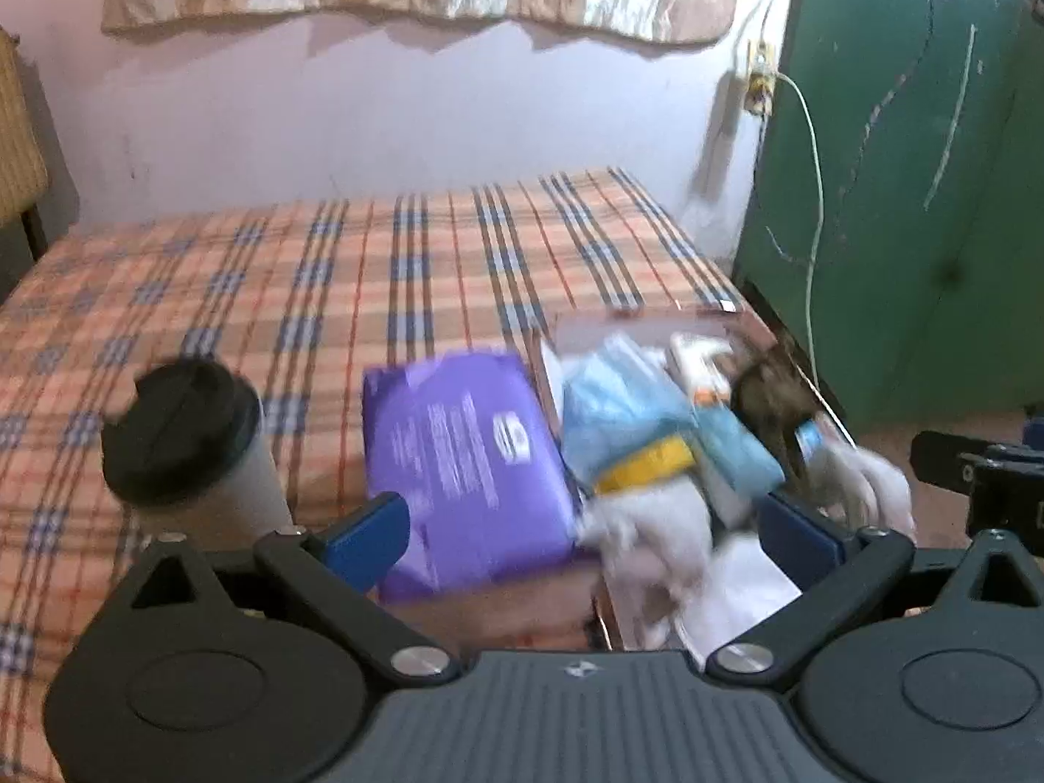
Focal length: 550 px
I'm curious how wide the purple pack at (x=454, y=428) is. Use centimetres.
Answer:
9.3 centimetres.
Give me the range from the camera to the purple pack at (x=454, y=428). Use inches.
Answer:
10.4 inches.
